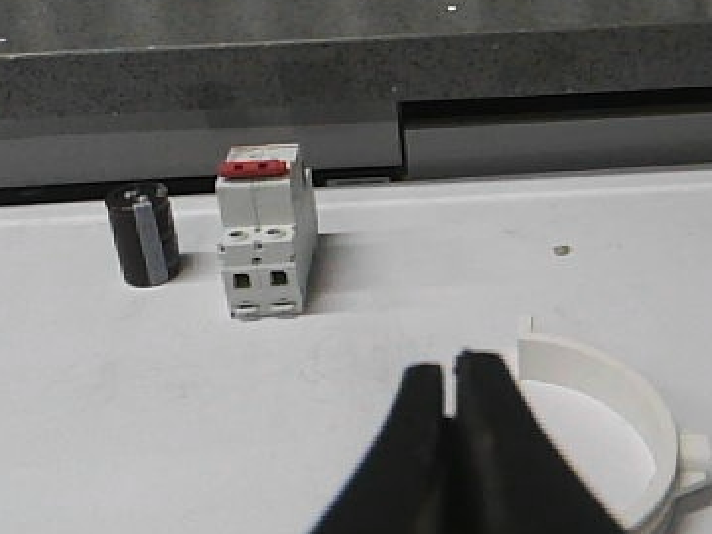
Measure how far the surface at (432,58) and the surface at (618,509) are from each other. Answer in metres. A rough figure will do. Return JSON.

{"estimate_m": 0.28}

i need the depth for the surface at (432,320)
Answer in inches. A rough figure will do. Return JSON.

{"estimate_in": 18}

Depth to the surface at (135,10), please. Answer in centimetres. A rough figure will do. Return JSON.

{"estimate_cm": 62}

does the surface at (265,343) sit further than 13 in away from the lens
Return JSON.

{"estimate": true}

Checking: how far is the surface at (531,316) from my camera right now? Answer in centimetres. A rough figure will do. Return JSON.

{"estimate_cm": 46}

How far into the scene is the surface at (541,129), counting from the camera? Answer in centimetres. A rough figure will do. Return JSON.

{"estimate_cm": 56}

